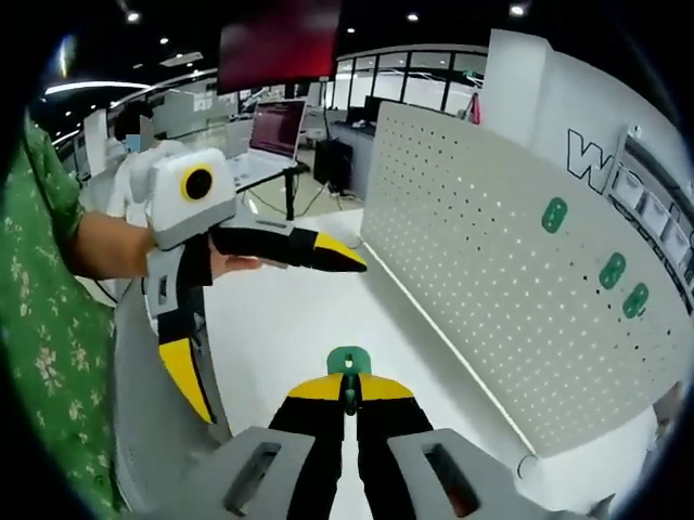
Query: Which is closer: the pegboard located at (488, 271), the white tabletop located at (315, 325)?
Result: I'd say the pegboard.
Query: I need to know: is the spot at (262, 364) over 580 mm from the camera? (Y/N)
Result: N
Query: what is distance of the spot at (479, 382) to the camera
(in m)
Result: It's roughly 0.346 m from the lens.
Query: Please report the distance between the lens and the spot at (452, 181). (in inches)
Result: 12.4 in, roughly.
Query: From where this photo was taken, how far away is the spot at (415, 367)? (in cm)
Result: About 37.3 cm from the camera.
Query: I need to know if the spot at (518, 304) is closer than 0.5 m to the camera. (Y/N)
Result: Y
